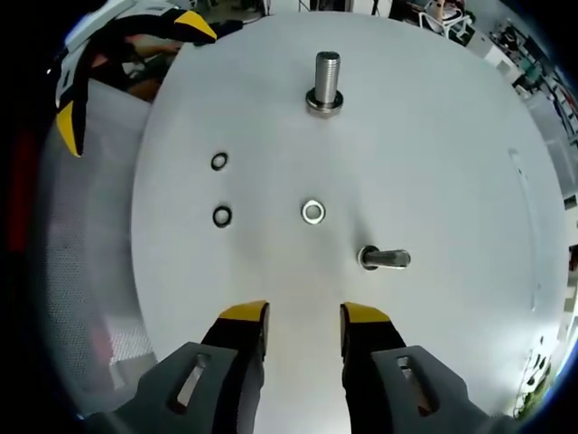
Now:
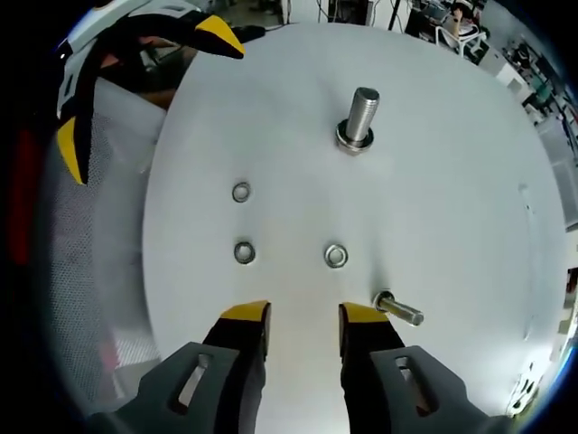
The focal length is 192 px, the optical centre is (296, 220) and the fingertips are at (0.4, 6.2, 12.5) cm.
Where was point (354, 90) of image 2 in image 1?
[315, 55]
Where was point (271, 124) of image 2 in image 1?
[247, 100]
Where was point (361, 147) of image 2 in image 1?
[332, 108]
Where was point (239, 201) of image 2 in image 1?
[217, 169]
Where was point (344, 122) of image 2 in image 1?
[314, 88]
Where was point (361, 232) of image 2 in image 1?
[338, 188]
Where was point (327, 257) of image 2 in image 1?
[304, 213]
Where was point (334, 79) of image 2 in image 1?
[306, 56]
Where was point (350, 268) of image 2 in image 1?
[329, 223]
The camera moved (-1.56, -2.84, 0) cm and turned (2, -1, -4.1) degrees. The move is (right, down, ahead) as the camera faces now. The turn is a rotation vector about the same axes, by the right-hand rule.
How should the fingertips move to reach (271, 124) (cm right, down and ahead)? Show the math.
Match in image 1: (247, 100)
Lens distortion: too large to triangulate
Estimated depth: about 18.0 cm
Right of the camera: about -2.6 cm
Down from the camera: about -10.0 cm
From the fingertips = (right, down, depth) - fingertips = (-2.6, -10.0, 18.0) - (0.4, 6.2, 12.5) = (-3.0, -16.2, 5.5) cm
Between the fingers? no
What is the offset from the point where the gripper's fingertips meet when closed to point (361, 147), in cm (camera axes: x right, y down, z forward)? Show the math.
Match in image 1: (332, 108)
Lens distortion: too large to triangulate
Estimated depth: about 15.2 cm
Right of the camera: about 5.6 cm
Down from the camera: about -6.4 cm
From the fingertips = (right, down, depth) - fingertips = (5.6, -6.4, 15.2) - (0.4, 6.2, 12.5) = (5.2, -12.6, 2.7) cm
Between the fingers? no
